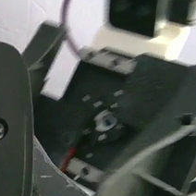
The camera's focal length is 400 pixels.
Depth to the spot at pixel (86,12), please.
It's 77.0 cm away.

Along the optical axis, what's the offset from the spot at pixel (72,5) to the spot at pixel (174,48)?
-45.2 cm, approximately.

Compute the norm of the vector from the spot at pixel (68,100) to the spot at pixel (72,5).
Straight line: 49.5 cm.

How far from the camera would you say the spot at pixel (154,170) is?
Around 24.4 cm.

